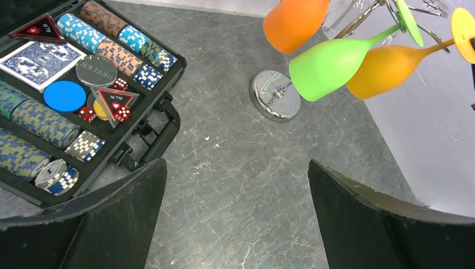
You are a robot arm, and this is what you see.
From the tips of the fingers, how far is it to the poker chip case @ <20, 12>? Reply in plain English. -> I'd put it at 438 millimetres.
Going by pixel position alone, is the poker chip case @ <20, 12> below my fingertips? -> No.
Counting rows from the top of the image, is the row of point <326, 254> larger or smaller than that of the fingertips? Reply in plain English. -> The row number is larger for point <326, 254>.
